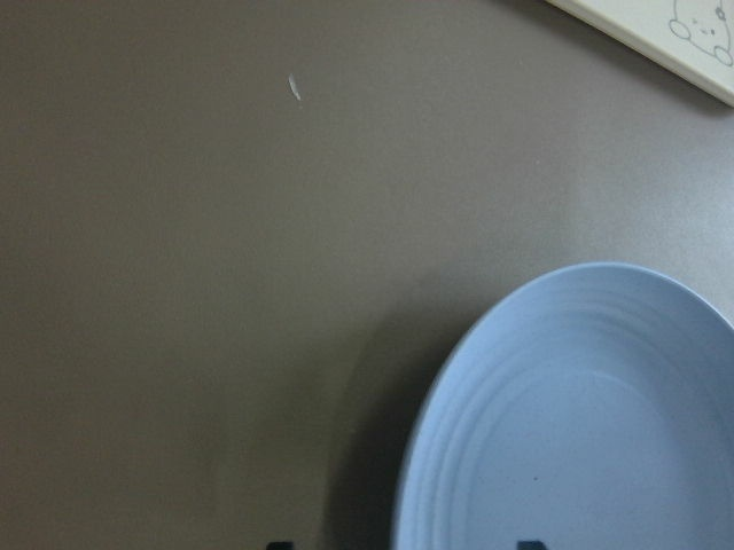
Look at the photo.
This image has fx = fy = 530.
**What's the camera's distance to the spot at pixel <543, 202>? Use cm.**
26.5 cm

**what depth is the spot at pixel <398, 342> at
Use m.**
0.218 m

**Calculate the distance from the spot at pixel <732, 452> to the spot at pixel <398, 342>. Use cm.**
18.7 cm

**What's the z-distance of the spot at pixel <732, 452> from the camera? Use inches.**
10.5 in

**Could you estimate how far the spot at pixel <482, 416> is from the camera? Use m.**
0.218 m

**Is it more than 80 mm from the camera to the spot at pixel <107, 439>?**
Yes

